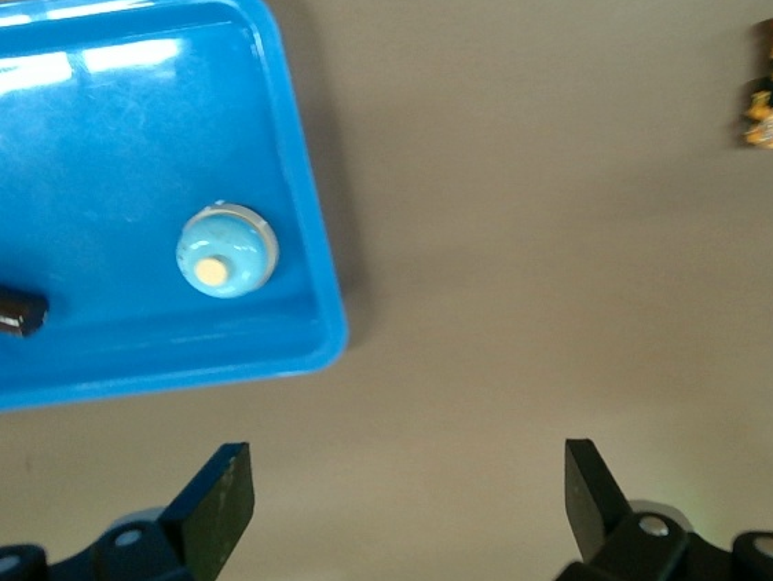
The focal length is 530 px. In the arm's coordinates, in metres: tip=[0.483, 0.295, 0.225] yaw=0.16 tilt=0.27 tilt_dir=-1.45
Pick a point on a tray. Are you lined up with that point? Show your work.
Tray: at (139, 103)
Spot straight below the gripper: (427, 216)
Offset right in the picture ≈ -0.183 m
Offset up in the picture ≈ 0.081 m
Picture right, in the arm's axes = (cos(yaw), sin(yaw)) = (cos(0.16), sin(0.16)) = (0.987, 0.159)
Picture up, in the arm's axes = (-sin(yaw), cos(yaw)) = (-0.159, 0.987)
Move = offset right · picture right + offset up · picture up = -0.183 · (0.987, 0.159) + 0.081 · (-0.159, 0.987) = (-0.194, 0.051) m
Goal = tip + move = (0.483, 0.295) + (-0.194, 0.051) = (0.289, 0.346) m
Distance to move = √((-0.194)² + 0.051²) = 0.201 m
Lined up (within 0.02 m)? 0.201 ≥ 0.02, so no
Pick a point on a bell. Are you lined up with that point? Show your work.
Bell: at (226, 251)
Spot straight below the gripper: (427, 216)
Offset right in the picture ≈ -0.129 m
Offset up in the picture ≈ -0.009 m
Picture right, in the arm's axes = (cos(yaw), sin(yaw)) = (cos(0.16), sin(0.16)) = (0.987, 0.159)
Picture up, in the arm's axes = (-sin(yaw), cos(yaw)) = (-0.159, 0.987)
Move = offset right · picture right + offset up · picture up = -0.129 · (0.987, 0.159) + (-0.009) · (-0.159, 0.987) = (-0.126, -0.029) m
Goal = tip + move = (0.483, 0.295) + (-0.126, -0.029) = (0.357, 0.266) m
Distance to move = √((-0.126)² + (-0.029)²) = 0.129 m
Lined up (within 0.02 m)? 0.129 ≥ 0.02, so no
